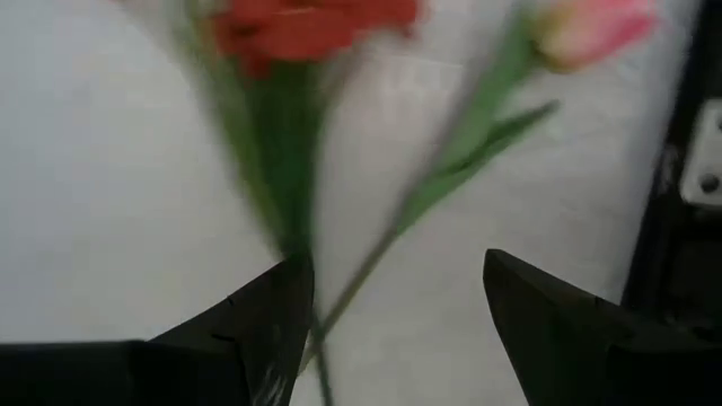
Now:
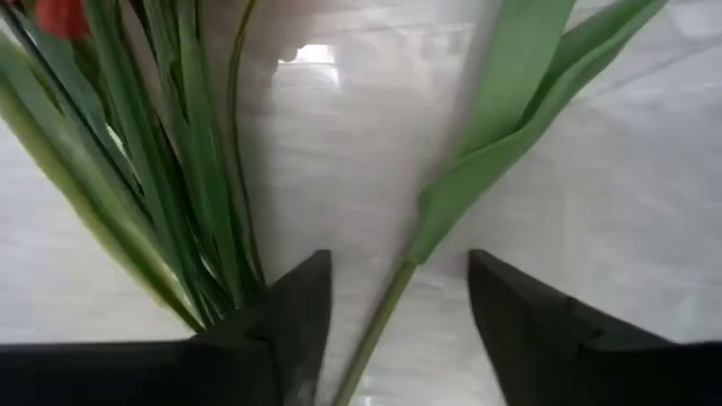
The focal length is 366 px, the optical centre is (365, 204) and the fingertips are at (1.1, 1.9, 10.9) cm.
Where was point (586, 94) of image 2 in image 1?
[503, 157]
